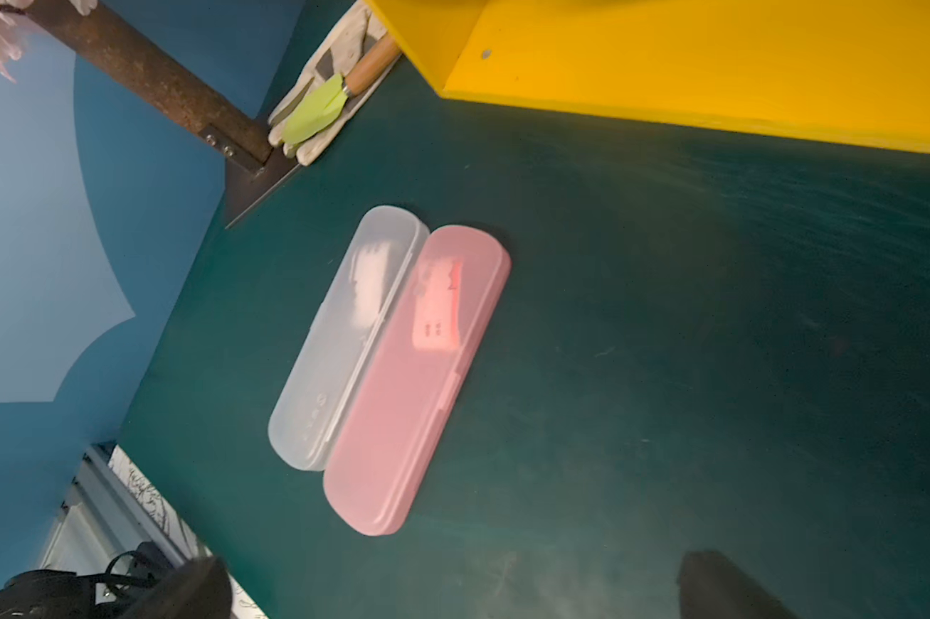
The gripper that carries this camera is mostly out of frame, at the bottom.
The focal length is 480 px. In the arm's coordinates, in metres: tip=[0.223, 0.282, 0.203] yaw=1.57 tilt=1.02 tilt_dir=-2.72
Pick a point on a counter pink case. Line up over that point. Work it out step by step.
Counter pink case: pixel (444, 306)
Going straight down, the gripper lands at: (666, 567)
Gap right in the image ≈ -0.122 m
Gap up in the image ≈ 0.159 m
Image right, in the arm's axes = (cos(yaw), sin(yaw)) = (cos(1.57), sin(1.57)) = (0.001, 1.000)
Image up, in the arm's axes = (-sin(yaw), cos(yaw)) = (-1.000, 0.001)
Move = gap right × image right + gap up × image up = -0.122 × (0.001, 1.000) + 0.159 × (-1.000, 0.001) = (-0.159, -0.122) m
Goal = tip + move = (0.223, 0.282) + (-0.159, -0.122) = (0.064, 0.160) m
Distance to move = √((-0.159)² + (-0.122)²) = 0.200 m
Lined up before the move (within 0.02 m)? 0.200 ≥ 0.02, so no
